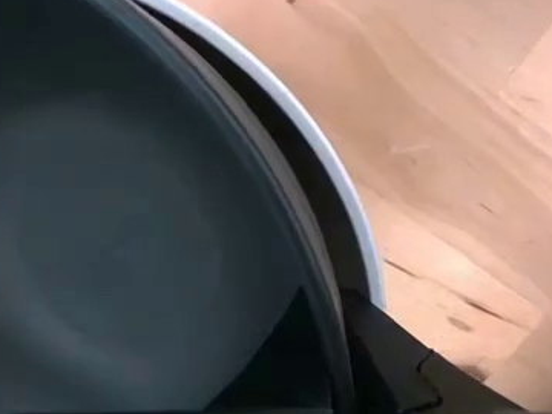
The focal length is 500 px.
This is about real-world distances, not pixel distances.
(1) Please give distance of the point at x=304, y=75 from the point at x=40, y=137.
Solution: The Euclidean distance from the point at x=304, y=75 to the point at x=40, y=137 measures 8.2 cm.
(2) The point at x=29, y=269 or the point at x=304, y=75, farther from camera?
Solution: Of the point at x=29, y=269 and the point at x=304, y=75, the camera is farther from the point at x=304, y=75.
(3) I need to know which is nearer the camera, the point at x=354, y=86 or the point at x=40, y=137.
Solution: When the point at x=354, y=86 and the point at x=40, y=137 are compared by distance to the camera, the closer is the point at x=40, y=137.
(4) What's the depth of the point at x=422, y=250 in this frame?
Solution: The point at x=422, y=250 appears at a camera distance of 17.1 cm.
(5) What's the as-the-crow-flies distance from the point at x=34, y=376 to the point at x=354, y=86?
Solution: The distance of the point at x=34, y=376 from the point at x=354, y=86 is about 12.7 cm.
(6) Is distance camera to the point at x=83, y=315 smaller than 30 cm?
Solution: yep
